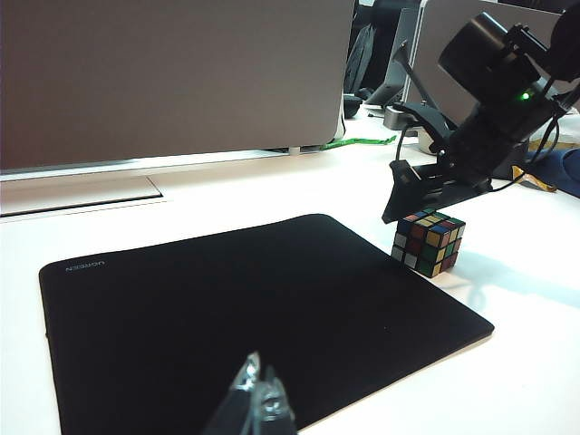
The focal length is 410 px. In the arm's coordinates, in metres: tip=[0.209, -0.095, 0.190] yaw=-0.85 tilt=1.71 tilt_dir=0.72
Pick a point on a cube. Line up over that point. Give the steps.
Cube: pixel (428, 237)
Where the gripper would land: below the picture
Error right in the picture ≈ 0.153 m
Error up in the picture ≈ 0.344 m
Picture right, in the arm's axes = (cos(yaw), sin(yaw)) = (cos(-0.85), sin(-0.85)) = (0.660, -0.751)
Picture up, in the arm's axes = (-sin(yaw), cos(yaw)) = (0.751, 0.660)
Move = error right · picture right + error up · picture up = 0.153 · (0.660, -0.751) + 0.344 · (0.751, 0.660) = (0.359, 0.112) m
New position = tip + move = (0.209, -0.095) + (0.359, 0.112) = (0.568, 0.017) m
Distance to move = √(0.359² + 0.112²) = 0.376 m
Already lined up (within 0.02 m)? 0.376 ≥ 0.02, so no
